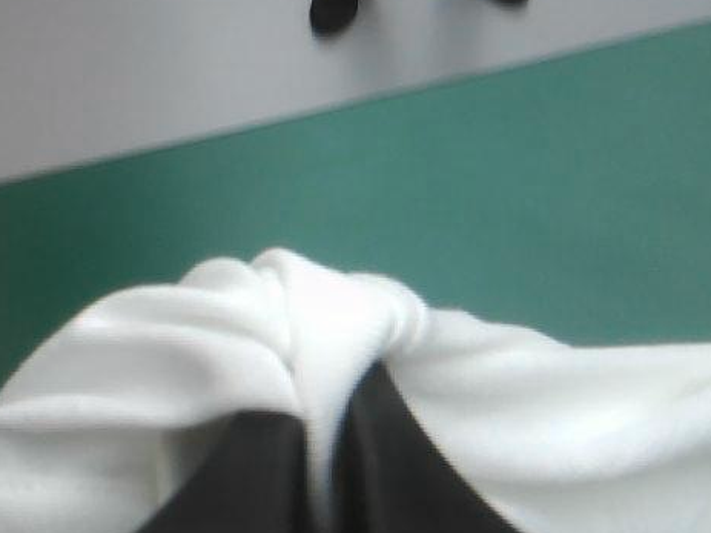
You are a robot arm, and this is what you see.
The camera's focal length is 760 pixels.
> is point [381, 271] more distant from the lens than point [254, 492]
yes
> Along the viewing direction, how far away is point [578, 158]? Tell me briefly.
I'd say 62 centimeters.
> Of point [208, 189] and point [25, 46], is the latter farther from the camera?
yes
